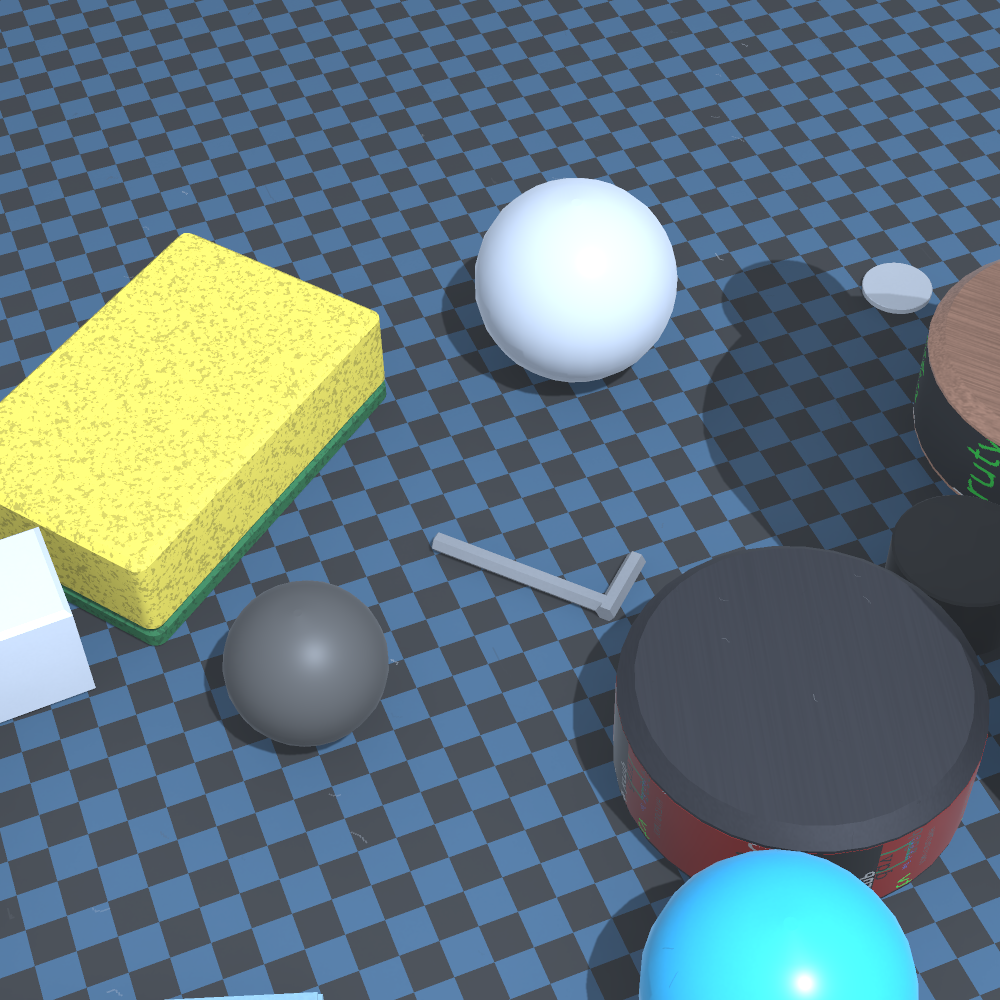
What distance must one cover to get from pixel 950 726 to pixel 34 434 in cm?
24.0

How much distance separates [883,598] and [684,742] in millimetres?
63

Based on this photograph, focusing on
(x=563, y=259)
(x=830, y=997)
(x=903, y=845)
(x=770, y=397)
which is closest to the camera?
(x=830, y=997)

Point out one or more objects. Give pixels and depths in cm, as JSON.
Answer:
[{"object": "ball", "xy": [305, 663], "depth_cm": 43.1}, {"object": "cylinder", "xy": [954, 561], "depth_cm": 46.5}]

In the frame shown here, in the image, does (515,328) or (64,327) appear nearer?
(515,328)

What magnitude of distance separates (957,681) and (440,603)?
0.443ft

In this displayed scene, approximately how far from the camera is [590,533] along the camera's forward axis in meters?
0.501

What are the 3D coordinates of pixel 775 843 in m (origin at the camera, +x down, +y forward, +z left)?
(0.074, 0.403, -0.059)

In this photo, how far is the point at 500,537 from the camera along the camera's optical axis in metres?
0.501

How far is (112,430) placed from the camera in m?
0.484

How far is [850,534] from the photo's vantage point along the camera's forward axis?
0.499 metres

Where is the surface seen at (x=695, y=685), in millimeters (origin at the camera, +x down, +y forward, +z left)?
(42, 426, -45)

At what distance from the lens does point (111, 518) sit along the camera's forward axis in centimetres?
46.4

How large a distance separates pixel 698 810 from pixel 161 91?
342 millimetres

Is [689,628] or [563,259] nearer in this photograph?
[689,628]

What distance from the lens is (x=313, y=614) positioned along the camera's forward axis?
1.429 feet

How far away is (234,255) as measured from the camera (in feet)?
1.729

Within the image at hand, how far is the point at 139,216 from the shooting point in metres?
0.589
